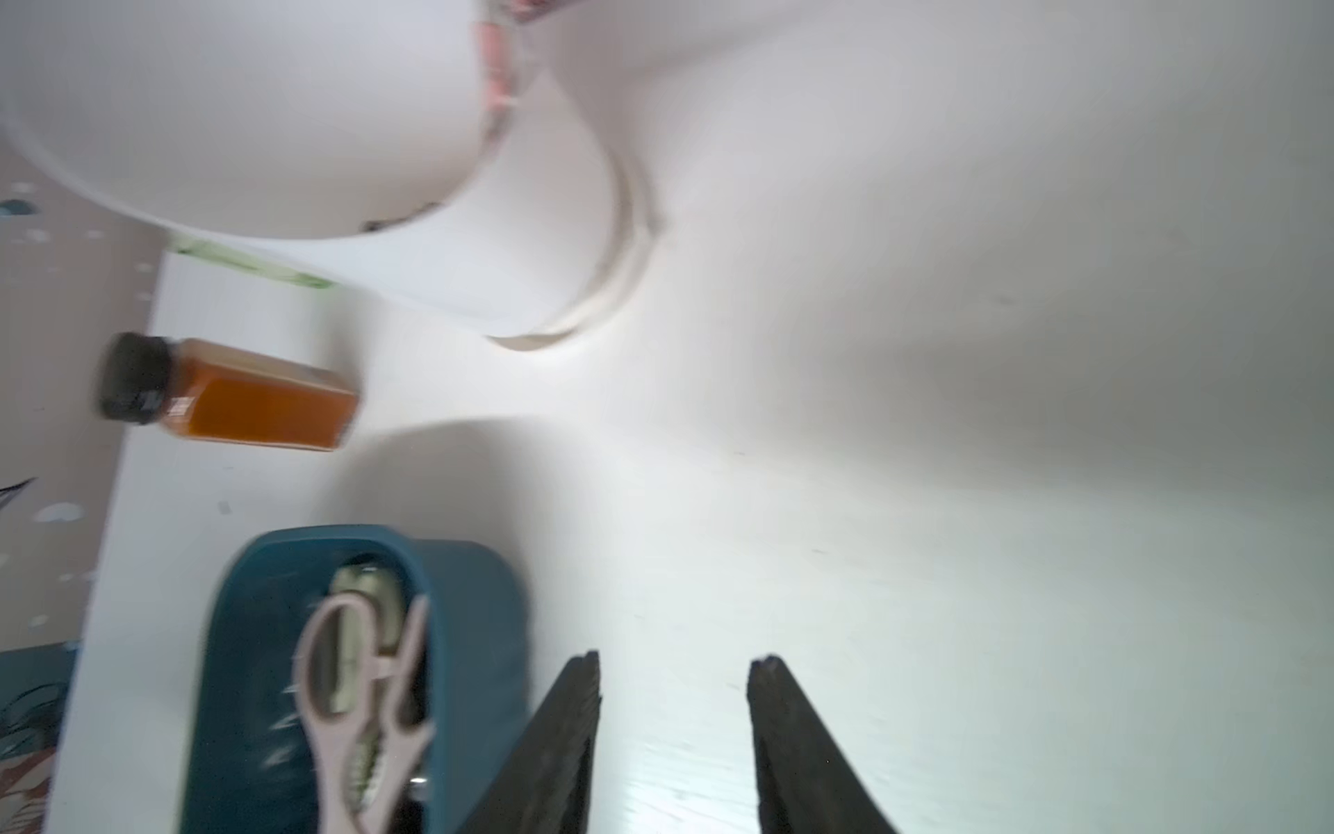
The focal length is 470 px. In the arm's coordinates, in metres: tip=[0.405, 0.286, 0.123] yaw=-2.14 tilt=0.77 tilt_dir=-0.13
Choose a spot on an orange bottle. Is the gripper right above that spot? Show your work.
Orange bottle: at (259, 412)
Where the gripper would land: (767, 602)
Offset right in the picture ~ -0.273 m
Offset up in the picture ~ 0.084 m
Picture right, in the arm's axes = (cos(yaw), sin(yaw)) = (cos(-2.14), sin(-2.14)) = (-0.539, -0.842)
Picture up, in the arm's axes = (-sin(yaw), cos(yaw)) = (0.842, -0.539)
Move = offset right * picture right + offset up * picture up = -0.273 * (-0.539, -0.842) + 0.084 * (0.842, -0.539) = (0.218, 0.185) m
New position = tip + move = (0.405, 0.286) + (0.218, 0.185) = (0.623, 0.471) m
Length of the move = sqrt(0.218**2 + 0.185**2) = 0.286 m
Lined up (within 0.02 m)? 0.286 >= 0.02, so no
